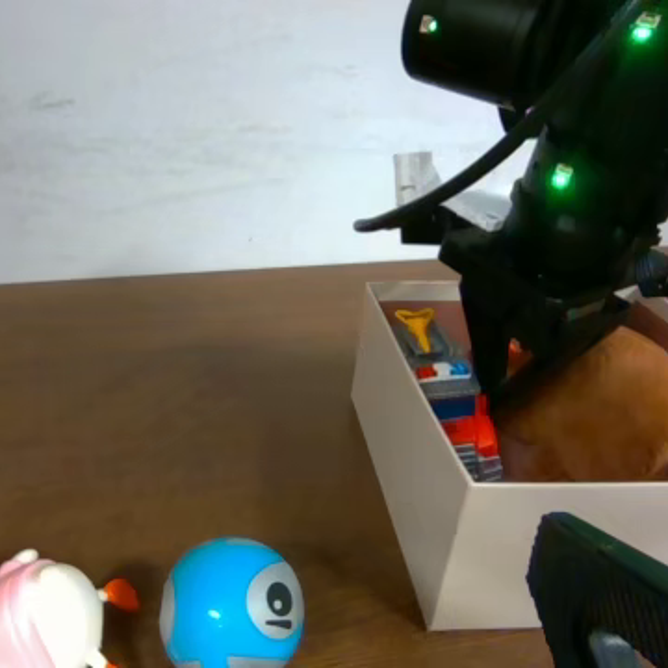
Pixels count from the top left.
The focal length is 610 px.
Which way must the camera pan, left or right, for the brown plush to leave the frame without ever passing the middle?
left

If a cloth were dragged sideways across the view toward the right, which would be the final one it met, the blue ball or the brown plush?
the brown plush

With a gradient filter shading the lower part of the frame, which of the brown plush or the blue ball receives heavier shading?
the blue ball

